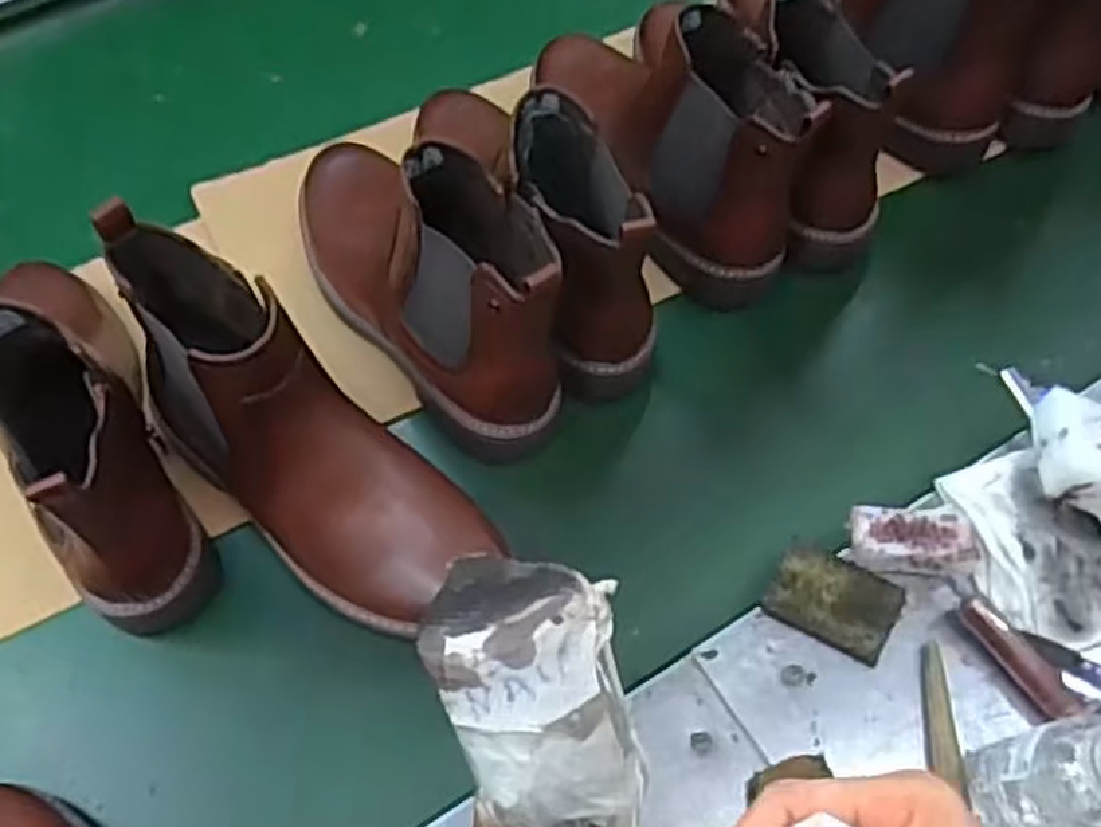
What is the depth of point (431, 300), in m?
0.599
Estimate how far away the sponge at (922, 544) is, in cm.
57.2
